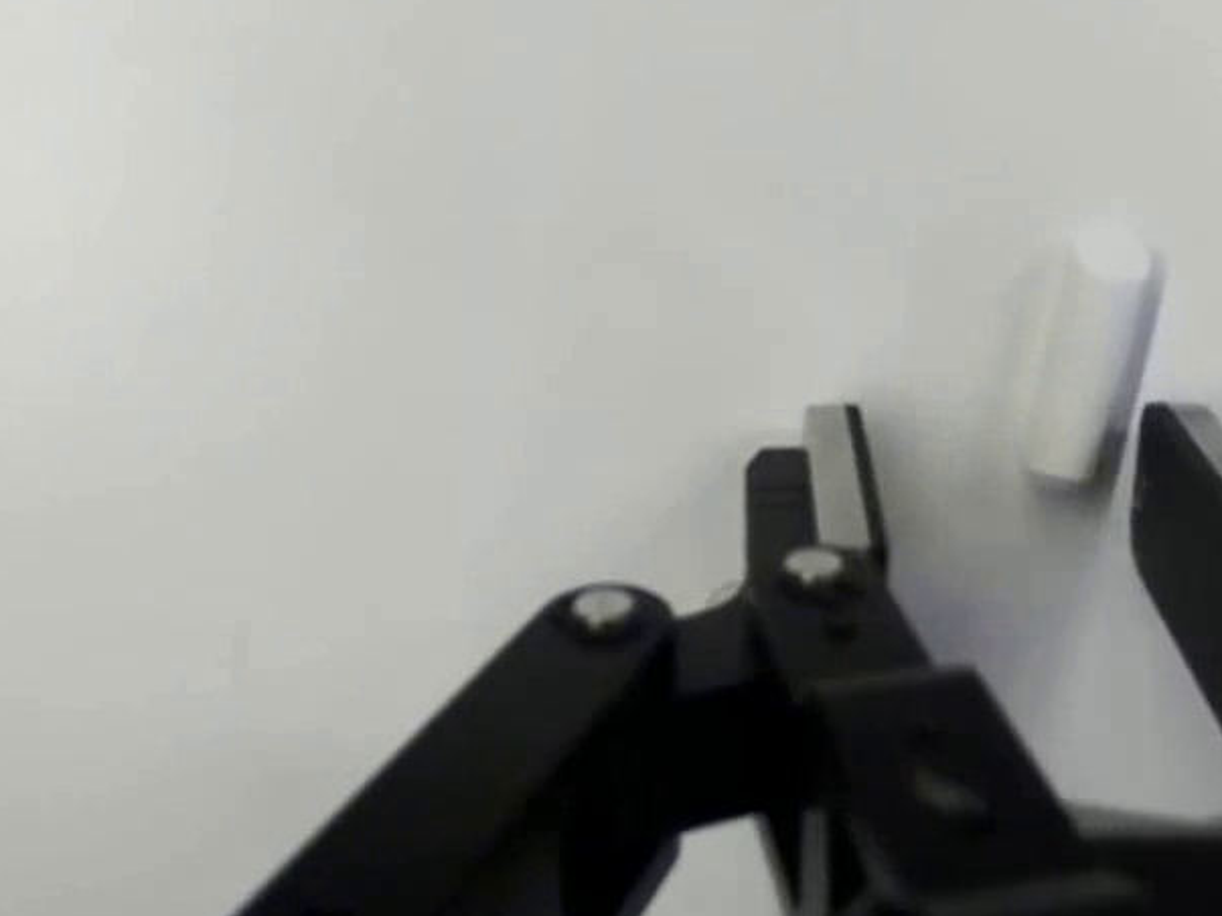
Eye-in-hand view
Please work out how wide the eraser is. (in mm) Roughly is fine. Tell me briefly. -> About 14 mm across.
How long is the eraser in actual size? (in mm) Roughly is fine. Tell me briefly. -> Roughly 33 mm at its longest.
